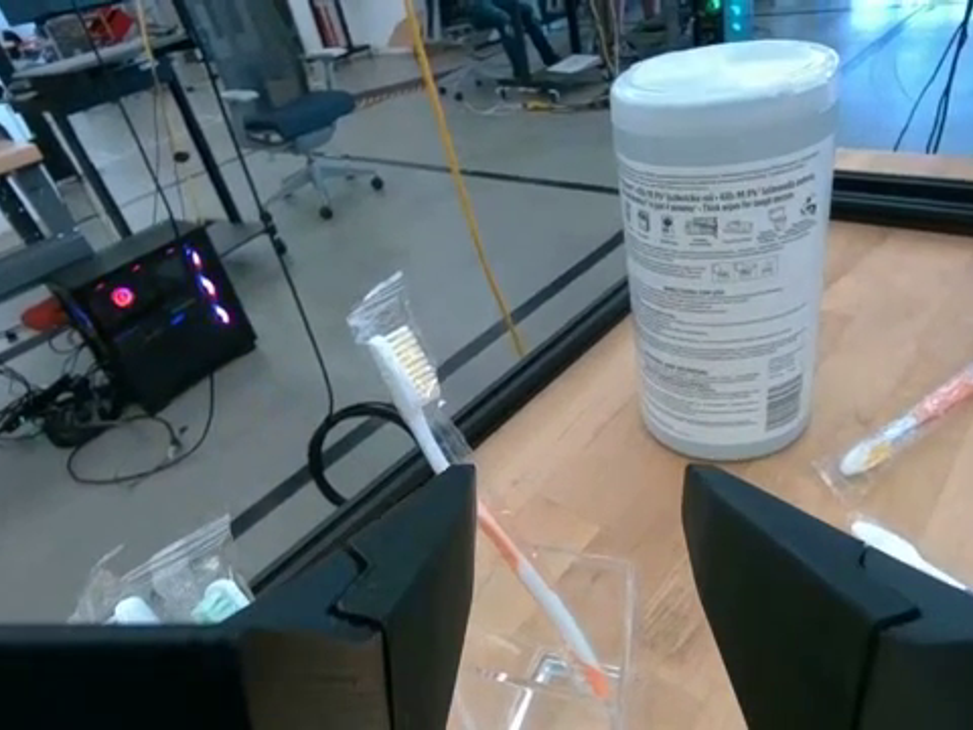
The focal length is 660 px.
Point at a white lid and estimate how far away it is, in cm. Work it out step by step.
Pixel: (769, 78)
Endpoints: (610, 95), (836, 74)
Size in pixels = sqrt((836 - 610)^2 + (95 - 74)^2) = 227 px
Actual size ≈ 10.1 cm
Depth = focal length * actual size / size in pixels = 660 * 10.1 / 227 = 29.4 cm
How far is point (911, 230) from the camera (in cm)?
57.7
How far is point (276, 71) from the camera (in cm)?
327.7
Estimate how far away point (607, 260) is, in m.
2.453
